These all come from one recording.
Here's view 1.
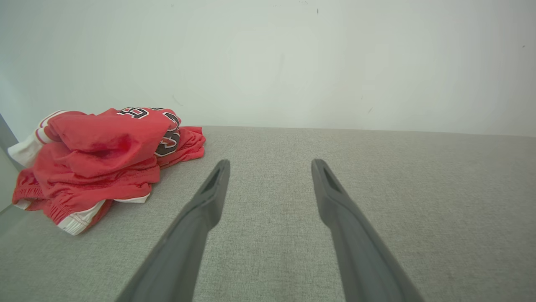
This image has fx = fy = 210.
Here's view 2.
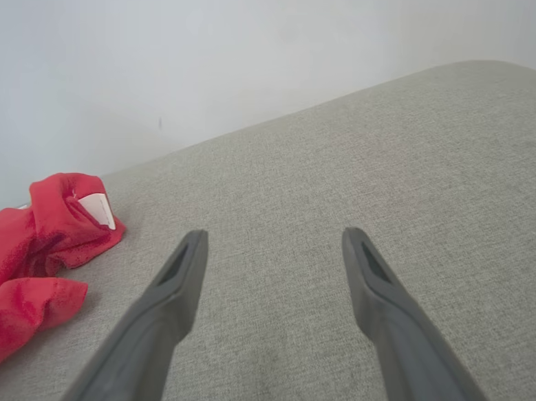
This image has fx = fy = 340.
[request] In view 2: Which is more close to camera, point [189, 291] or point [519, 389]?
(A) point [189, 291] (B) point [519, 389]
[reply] A
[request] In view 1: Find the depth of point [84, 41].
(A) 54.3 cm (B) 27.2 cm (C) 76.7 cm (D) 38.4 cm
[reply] A
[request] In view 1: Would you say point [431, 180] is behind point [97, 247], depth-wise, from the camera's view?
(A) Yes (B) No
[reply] A
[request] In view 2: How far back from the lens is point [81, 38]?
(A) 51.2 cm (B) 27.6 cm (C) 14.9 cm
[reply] A
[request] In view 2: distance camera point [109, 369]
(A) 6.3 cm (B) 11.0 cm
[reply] A
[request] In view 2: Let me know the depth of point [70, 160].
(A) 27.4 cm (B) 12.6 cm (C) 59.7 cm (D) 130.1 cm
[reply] C
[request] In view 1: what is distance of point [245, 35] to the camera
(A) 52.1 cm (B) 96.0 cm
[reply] A
